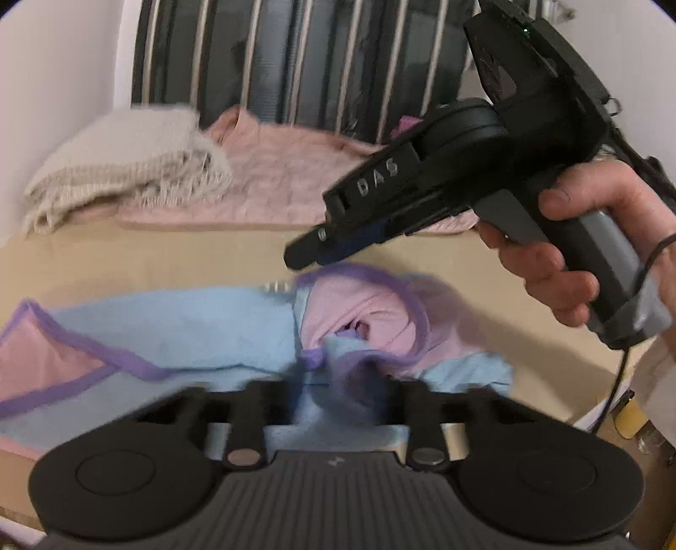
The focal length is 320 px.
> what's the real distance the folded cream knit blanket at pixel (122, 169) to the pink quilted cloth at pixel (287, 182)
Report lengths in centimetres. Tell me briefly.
Somewhere around 26.6 cm.
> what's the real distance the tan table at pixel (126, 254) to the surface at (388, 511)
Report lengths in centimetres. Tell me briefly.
Somewhere around 33.6 cm.
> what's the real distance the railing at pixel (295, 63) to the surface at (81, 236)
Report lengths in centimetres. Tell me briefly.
Somewhere around 67.4 cm.
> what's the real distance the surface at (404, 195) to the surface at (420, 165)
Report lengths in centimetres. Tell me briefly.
Somewhere around 1.8 cm.
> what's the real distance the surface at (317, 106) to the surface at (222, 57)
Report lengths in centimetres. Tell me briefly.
Somewhere around 31.2 cm.
